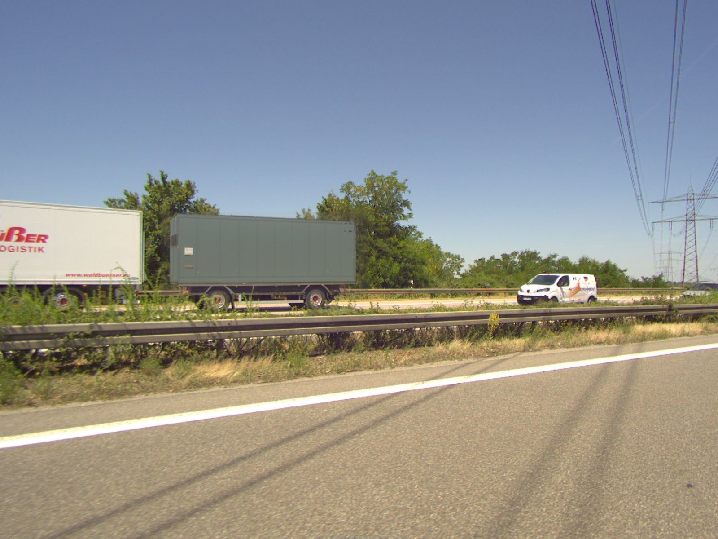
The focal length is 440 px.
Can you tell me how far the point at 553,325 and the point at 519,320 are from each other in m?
1.55

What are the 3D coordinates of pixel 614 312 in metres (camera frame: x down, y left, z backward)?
(1.19, -7.38, -12.76)

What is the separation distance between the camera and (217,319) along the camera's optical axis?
22.8 feet

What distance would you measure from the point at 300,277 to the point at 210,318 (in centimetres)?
1331

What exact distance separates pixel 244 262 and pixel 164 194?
38.5 ft

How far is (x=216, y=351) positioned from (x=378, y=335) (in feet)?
11.1

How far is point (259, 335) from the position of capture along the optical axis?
763 centimetres

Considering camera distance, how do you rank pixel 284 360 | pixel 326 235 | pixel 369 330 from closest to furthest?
pixel 284 360 < pixel 369 330 < pixel 326 235

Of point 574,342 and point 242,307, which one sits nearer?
point 242,307

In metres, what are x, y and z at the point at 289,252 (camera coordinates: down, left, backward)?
(-0.72, 3.12, -19.77)

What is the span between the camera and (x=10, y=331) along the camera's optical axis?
5.62m

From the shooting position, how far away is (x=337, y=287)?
2110cm

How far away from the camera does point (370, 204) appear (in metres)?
35.2

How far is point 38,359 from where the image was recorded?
590cm

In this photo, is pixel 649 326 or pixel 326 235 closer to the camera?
pixel 649 326

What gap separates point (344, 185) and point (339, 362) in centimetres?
2772

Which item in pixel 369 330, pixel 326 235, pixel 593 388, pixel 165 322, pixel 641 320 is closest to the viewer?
pixel 593 388

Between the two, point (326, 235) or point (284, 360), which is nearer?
point (284, 360)

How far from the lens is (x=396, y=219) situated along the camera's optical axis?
128 ft

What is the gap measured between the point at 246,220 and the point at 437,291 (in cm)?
2149

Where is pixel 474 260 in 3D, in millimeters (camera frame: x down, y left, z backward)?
(-879, -11591, -44370)

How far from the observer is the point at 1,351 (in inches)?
232

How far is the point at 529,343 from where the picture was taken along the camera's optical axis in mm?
9754
